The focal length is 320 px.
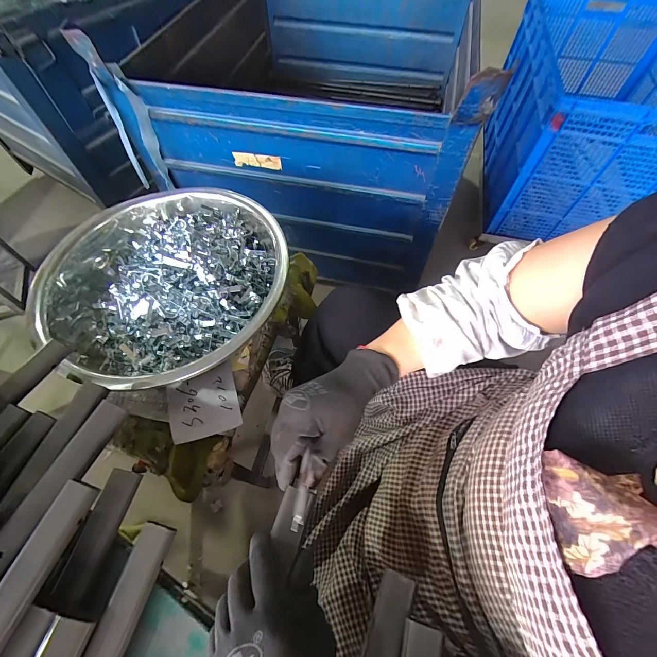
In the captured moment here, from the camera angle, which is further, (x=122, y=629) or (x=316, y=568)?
(x=316, y=568)

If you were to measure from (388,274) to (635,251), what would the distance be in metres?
0.863

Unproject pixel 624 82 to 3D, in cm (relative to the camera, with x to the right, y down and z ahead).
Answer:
(147.2, -122.2, 158.3)

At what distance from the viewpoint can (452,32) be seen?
53.24 inches

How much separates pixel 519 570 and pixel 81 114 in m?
1.585

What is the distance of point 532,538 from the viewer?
0.607 feet

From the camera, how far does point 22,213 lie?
1729mm

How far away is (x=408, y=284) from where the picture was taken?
3.521 feet

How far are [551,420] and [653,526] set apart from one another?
0.208 ft

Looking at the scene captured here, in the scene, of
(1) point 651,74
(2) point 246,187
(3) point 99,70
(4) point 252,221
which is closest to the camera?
(4) point 252,221

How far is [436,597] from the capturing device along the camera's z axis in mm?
338

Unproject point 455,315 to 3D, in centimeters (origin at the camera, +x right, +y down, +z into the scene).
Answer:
(13.3, -1.4, 33.1)

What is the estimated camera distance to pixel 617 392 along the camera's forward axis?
179 mm

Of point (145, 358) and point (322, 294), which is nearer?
point (145, 358)

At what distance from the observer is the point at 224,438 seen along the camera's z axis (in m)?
0.486

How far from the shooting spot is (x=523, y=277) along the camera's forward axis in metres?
0.312

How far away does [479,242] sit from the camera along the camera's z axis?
141.5 cm

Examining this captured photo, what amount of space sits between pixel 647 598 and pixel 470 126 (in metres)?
0.713

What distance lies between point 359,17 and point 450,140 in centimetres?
113.8

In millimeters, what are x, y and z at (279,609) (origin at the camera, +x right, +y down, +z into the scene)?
(-36, 205, 232)

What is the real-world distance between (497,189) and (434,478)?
133.4 centimetres

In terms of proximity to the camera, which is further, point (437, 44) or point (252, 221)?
point (437, 44)

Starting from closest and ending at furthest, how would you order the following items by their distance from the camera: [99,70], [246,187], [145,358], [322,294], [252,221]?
[145,358], [252,221], [99,70], [246,187], [322,294]
